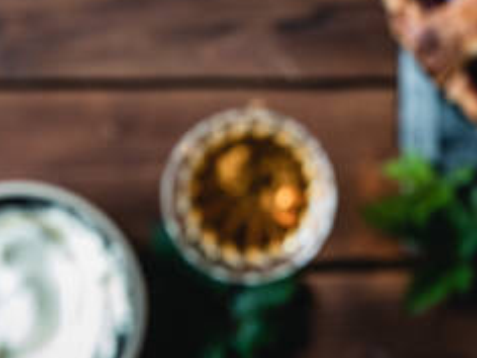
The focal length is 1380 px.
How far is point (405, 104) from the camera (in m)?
0.708
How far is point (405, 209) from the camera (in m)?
0.679
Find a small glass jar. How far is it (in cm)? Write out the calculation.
Location: (249, 195)
Opposite edges: (229, 110), (265, 282)
Span in the image = √((265 − 229)² + (282 − 110)²) = 176 px
True span ≈ 8.9 cm
Depth = focal length × true span / span in the image = 1380 × 8.9 / 176 = 69.8 cm
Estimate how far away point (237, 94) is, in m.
0.710
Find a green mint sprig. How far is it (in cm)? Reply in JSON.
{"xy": [451, 239], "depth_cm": 68.7}
